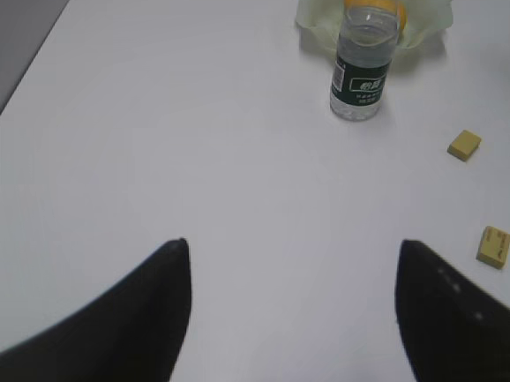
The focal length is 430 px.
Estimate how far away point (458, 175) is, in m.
0.45
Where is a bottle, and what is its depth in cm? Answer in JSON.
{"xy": [369, 31], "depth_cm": 42.0}
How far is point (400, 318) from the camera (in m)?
0.12
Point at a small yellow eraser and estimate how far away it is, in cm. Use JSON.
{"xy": [495, 243], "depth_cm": 38.6}
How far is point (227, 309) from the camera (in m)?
0.35
